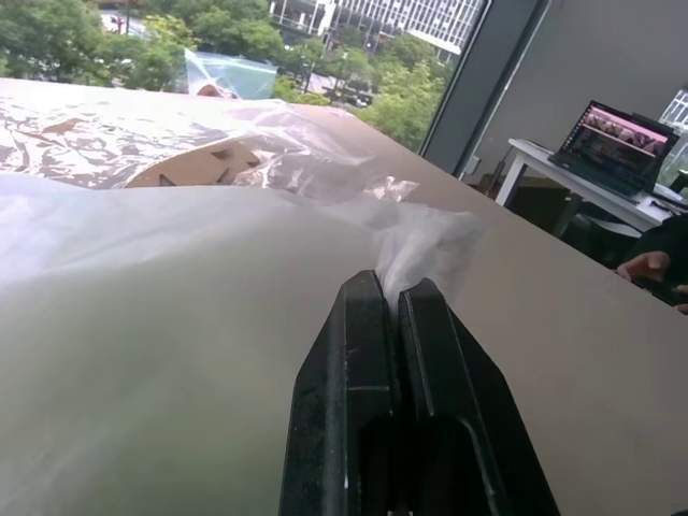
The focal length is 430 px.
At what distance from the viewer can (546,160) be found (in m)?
1.022

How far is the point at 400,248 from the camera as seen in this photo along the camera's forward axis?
9.2 cm

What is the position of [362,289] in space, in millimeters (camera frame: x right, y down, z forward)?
(3, 6, 81)

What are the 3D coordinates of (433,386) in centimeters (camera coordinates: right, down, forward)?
(1.3, 1.8, 6.1)

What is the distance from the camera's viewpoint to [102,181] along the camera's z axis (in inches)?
11.51

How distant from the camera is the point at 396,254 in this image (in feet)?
0.298

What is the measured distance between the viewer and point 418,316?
71 millimetres

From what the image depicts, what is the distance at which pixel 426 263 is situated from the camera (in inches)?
3.51

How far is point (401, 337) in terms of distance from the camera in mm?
72

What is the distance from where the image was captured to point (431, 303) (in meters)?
0.075

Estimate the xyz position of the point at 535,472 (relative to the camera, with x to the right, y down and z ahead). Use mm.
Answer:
(25, 28, 56)

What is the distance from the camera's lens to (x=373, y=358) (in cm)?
6.5
